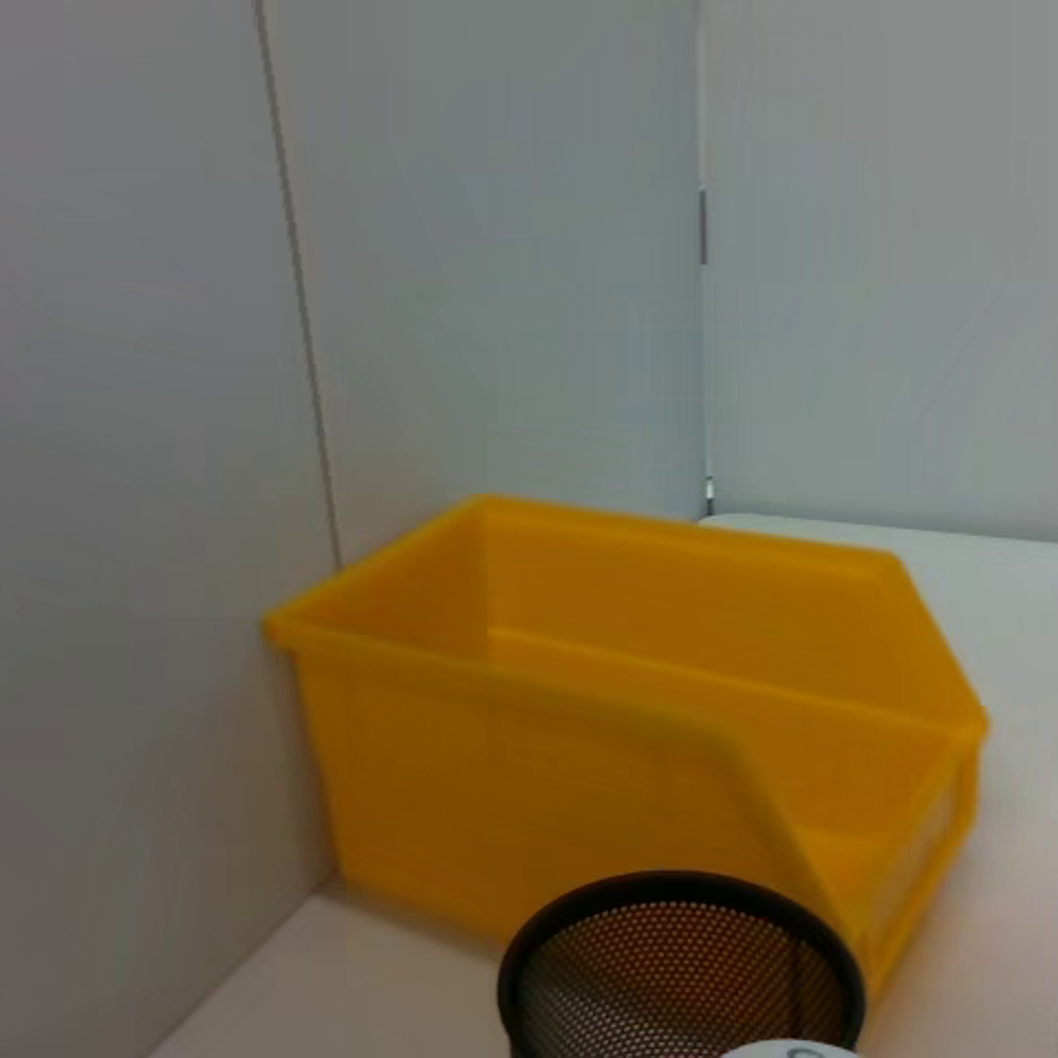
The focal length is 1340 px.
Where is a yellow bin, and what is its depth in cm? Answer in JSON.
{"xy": [664, 728], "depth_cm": 38.7}
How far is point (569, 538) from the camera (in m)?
0.542
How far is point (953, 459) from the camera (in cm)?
79.5
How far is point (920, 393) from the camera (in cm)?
79.0
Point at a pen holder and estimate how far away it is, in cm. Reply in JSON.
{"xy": [682, 970], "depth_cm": 34.6}
